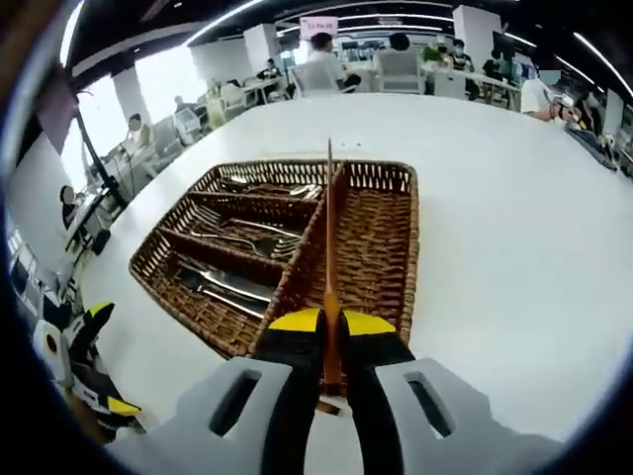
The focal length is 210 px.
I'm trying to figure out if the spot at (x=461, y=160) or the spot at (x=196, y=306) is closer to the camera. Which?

spot at (x=196, y=306)

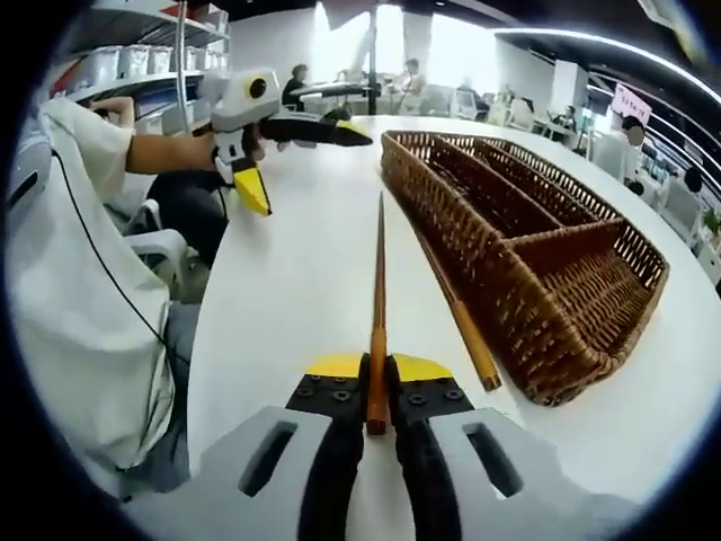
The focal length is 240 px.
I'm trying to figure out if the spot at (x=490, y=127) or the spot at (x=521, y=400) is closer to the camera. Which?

spot at (x=521, y=400)

